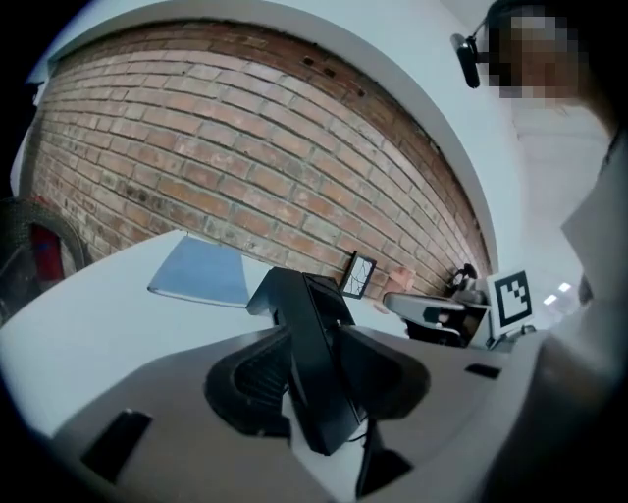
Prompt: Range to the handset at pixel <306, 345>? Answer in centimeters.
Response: 11.8 centimeters

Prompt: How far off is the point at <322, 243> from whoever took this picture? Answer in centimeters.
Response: 44.6 centimeters

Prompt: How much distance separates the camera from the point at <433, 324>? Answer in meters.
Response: 0.140 meters

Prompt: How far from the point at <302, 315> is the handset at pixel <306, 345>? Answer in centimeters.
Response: 3.0 centimeters

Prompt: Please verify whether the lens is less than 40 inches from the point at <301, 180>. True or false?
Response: true

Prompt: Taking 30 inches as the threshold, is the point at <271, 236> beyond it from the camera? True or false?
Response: false

